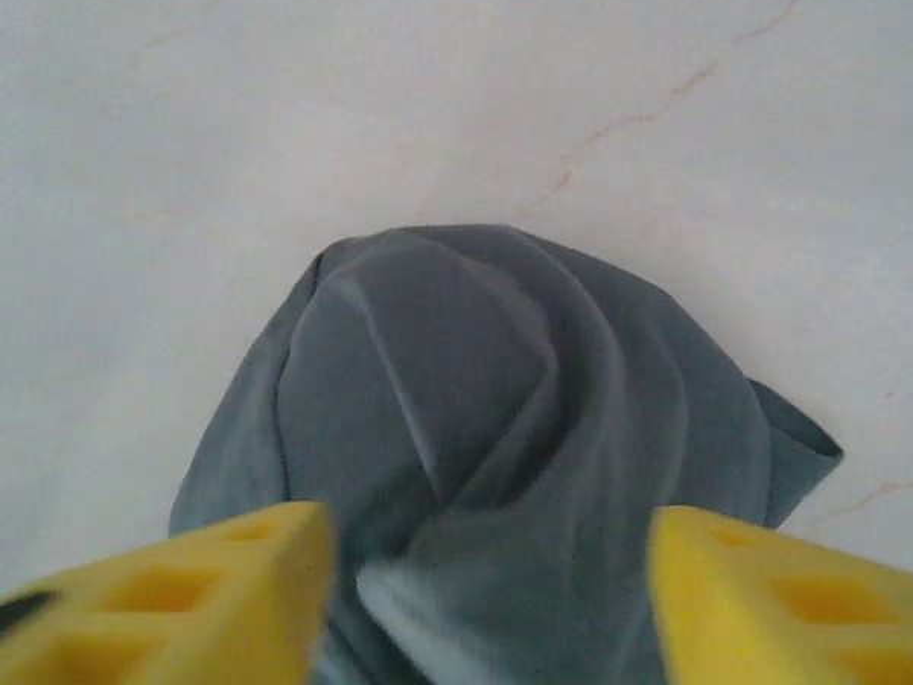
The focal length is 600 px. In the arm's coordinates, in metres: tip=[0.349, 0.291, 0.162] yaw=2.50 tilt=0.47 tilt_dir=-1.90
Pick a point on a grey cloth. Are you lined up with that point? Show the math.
Grey cloth: pixel (492, 399)
Where the gripper would land: (514, 478)
Error right in the image: about -0.006 m
Error up in the image: about 0.015 m
Image right, in the arm's axes = (cos(yaw), sin(yaw)) = (cos(2.50), sin(2.50)) = (-0.801, 0.598)
Image up, in the arm's axes = (-sin(yaw), cos(yaw)) = (-0.598, -0.801)
Move = error right * image right + error up * image up = -0.006 * (-0.801, 0.598) + 0.015 * (-0.598, -0.801) = (-0.004, -0.016) m
New position = tip + move = (0.349, 0.291) + (-0.004, -0.016) = (0.345, 0.275) m
Distance to move = sqrt((-0.004)^2 + (-0.016)^2) = 0.016 m
Lined up (within 0.02 m)? 0.016 < 0.02, so yes
